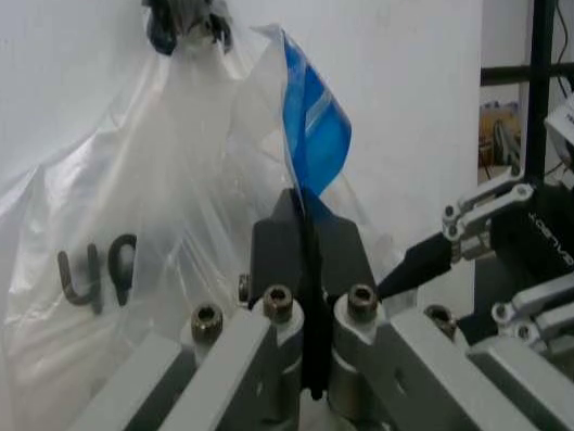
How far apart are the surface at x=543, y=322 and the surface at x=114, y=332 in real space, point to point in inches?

Around 10.7 inches.

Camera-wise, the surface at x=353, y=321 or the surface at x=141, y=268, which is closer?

The surface at x=353, y=321.

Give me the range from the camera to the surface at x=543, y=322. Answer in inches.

Around 8.1 inches.

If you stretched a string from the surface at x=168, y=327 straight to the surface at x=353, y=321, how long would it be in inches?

Around 8.5 inches.

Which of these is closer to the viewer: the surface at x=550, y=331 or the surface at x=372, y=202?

The surface at x=550, y=331.

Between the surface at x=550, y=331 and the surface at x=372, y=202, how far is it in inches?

Around 9.6 inches.

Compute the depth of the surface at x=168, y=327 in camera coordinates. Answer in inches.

Around 10.5 inches.

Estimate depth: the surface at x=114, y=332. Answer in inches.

Around 9.6 inches.

